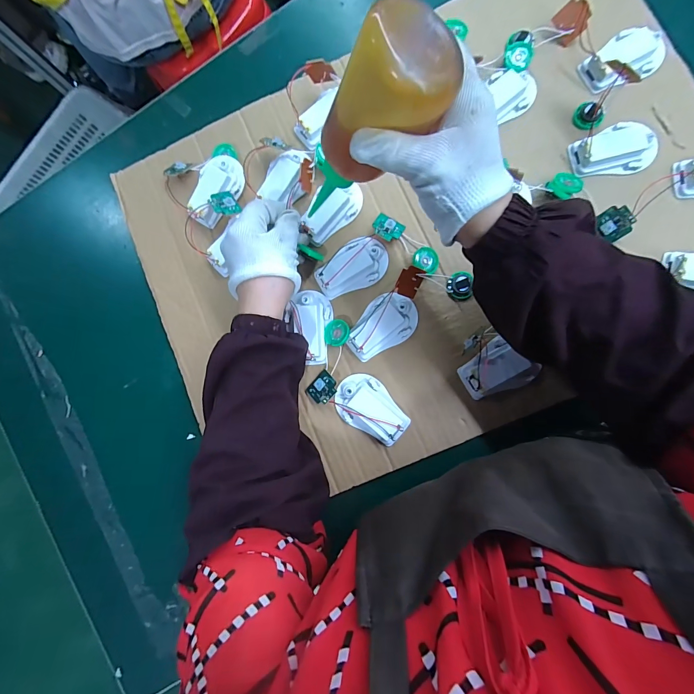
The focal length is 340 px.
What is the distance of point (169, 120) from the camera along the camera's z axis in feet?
1.39

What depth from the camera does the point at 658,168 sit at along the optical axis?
33.9 cm

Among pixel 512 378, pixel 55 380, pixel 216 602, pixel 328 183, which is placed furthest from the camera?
pixel 55 380

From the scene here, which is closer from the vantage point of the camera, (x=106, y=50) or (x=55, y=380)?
(x=55, y=380)

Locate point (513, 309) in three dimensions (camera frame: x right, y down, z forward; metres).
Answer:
(0.120, -0.027, 0.245)

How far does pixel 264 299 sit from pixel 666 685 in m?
0.32

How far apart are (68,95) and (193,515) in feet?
3.97

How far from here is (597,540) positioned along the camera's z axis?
7.13 inches

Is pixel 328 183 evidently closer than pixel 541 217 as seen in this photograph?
No

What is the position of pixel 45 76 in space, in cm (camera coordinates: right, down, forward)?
(-87.8, -78.8, 99.2)

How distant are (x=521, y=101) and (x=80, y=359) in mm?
593

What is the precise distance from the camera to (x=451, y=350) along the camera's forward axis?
1.173 ft

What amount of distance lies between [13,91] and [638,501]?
199.8cm

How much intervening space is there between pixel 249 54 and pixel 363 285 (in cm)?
32.2

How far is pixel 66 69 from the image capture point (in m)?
1.12

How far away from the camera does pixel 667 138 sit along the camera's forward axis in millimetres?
341

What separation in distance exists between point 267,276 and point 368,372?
143mm

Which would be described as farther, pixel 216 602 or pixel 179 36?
pixel 179 36

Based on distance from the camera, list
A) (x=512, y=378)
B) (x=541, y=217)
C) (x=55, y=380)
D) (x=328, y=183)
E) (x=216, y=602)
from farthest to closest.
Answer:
(x=55, y=380)
(x=512, y=378)
(x=328, y=183)
(x=216, y=602)
(x=541, y=217)

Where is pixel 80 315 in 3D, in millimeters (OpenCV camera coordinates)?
(-346, -41, 442)

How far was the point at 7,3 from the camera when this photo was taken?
3.224 ft

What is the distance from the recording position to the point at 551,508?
203 mm

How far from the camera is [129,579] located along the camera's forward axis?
0.38 metres
